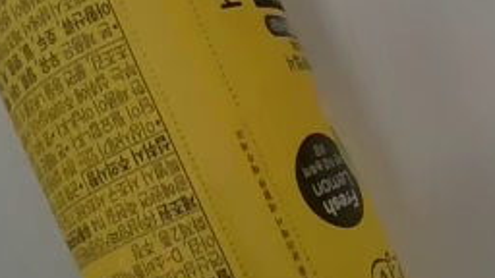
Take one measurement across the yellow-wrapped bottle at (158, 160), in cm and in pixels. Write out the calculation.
Real size ≈ 5.6 cm
Opposite edges: (53, 208), (312, 91)
Apparent size = sqrt((312 - 53)^2 + (208 - 91)^2) = 284 px
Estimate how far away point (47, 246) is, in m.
0.21
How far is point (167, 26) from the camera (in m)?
0.14
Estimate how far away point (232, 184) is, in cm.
13.6
